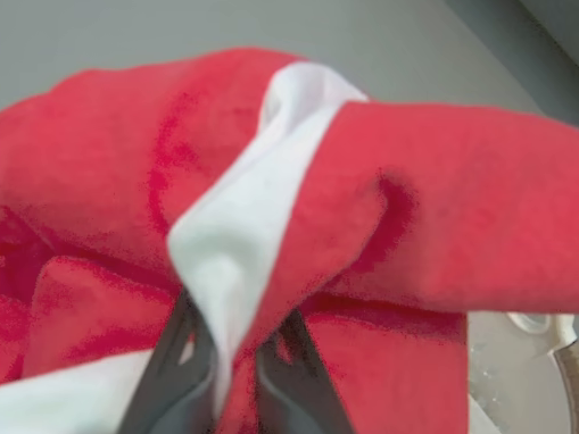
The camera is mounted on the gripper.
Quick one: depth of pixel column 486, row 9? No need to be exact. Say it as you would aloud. forty-nine centimetres
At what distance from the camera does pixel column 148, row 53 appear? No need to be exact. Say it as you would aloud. forty-two centimetres
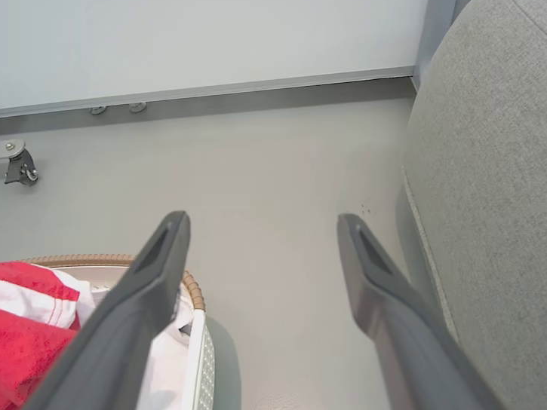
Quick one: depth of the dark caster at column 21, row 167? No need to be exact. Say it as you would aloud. sixty-two centimetres
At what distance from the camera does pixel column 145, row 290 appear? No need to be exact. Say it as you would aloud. eight centimetres
